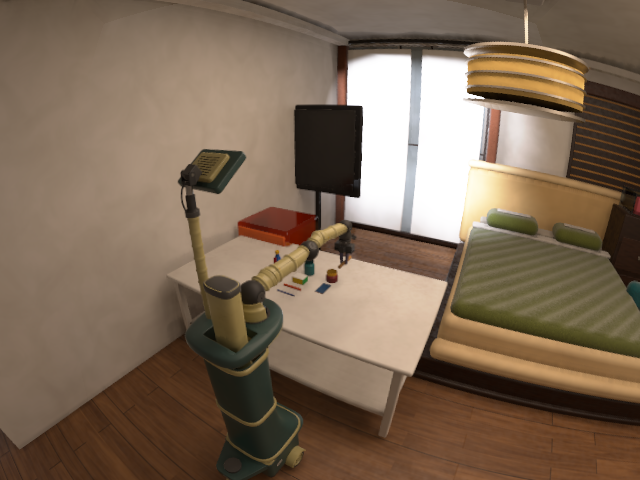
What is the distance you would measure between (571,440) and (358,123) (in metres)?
3.559

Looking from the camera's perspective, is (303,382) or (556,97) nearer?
(556,97)

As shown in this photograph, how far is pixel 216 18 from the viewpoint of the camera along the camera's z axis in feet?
7.344

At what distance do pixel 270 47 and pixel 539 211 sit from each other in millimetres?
3761

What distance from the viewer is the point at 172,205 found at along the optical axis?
2.416 meters

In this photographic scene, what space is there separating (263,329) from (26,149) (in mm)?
1755

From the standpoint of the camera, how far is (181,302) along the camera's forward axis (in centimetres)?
241.7

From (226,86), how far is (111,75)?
1.142 meters

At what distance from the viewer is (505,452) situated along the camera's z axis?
61.79 inches

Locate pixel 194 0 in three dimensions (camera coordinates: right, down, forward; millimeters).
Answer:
(-952, -1817, 1821)

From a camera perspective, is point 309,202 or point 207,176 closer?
point 207,176

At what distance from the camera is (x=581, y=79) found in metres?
1.394

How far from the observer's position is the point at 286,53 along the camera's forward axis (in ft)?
10.449

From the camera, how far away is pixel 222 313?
112.1 cm

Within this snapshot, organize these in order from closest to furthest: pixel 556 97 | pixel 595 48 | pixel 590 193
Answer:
pixel 556 97, pixel 595 48, pixel 590 193

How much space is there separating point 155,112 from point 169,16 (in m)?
0.794

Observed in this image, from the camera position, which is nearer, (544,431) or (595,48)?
(544,431)

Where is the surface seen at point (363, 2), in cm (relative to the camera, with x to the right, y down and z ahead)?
(40.8, -222.8, 241.0)

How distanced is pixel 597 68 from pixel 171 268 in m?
5.211

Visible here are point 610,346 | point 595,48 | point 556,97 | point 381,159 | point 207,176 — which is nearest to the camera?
point 207,176

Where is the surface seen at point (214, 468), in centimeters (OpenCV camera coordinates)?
(-65.9, 142.8, 156.9)

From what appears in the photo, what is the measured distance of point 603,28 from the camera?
1.541m

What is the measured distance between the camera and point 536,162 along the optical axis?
3493mm
